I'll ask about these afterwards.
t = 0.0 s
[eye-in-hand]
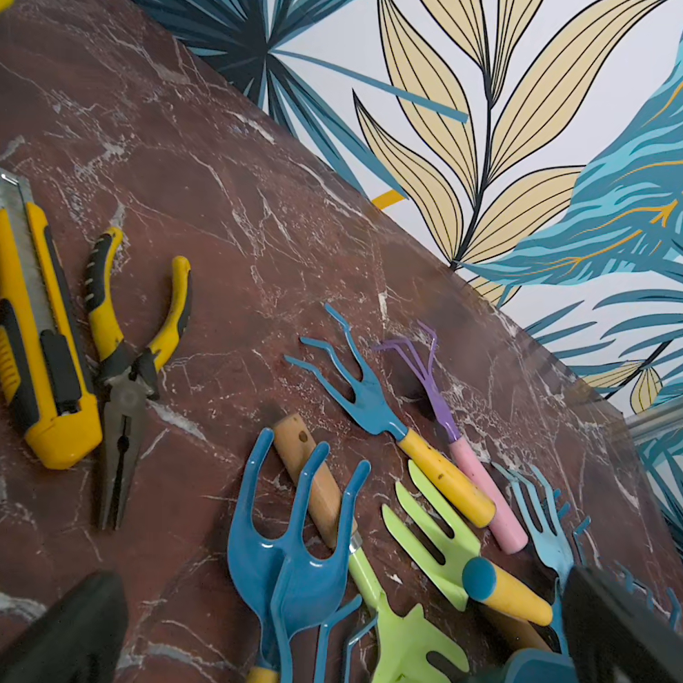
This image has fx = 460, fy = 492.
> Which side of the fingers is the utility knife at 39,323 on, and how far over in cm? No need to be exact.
15 cm left
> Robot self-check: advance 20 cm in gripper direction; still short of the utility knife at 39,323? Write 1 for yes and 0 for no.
0
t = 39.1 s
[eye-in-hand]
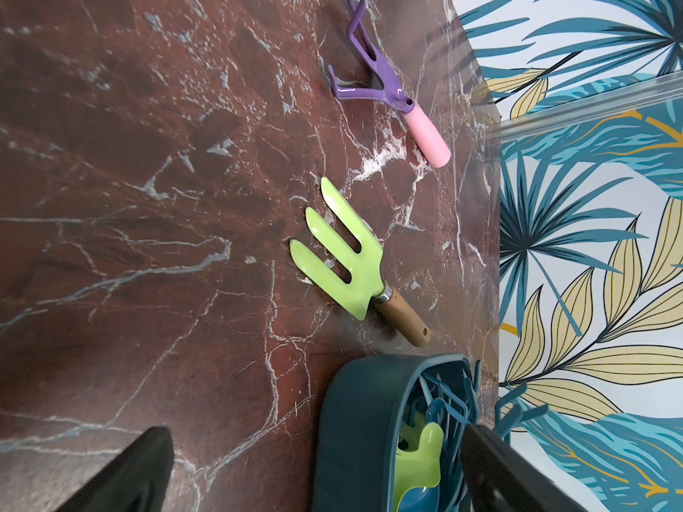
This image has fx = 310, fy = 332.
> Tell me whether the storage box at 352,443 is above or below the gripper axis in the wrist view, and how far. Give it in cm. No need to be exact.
8 cm down
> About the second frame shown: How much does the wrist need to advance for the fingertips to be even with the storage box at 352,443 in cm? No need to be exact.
Roughly 6 cm
